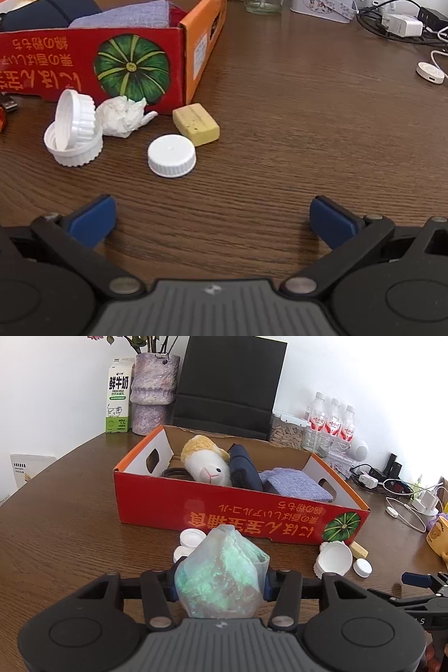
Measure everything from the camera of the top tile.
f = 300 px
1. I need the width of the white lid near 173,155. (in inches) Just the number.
1.2
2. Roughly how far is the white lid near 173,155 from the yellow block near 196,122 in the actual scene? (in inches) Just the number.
1.3
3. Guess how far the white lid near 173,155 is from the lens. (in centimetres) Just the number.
17.9
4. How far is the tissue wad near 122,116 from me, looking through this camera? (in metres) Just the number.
0.199
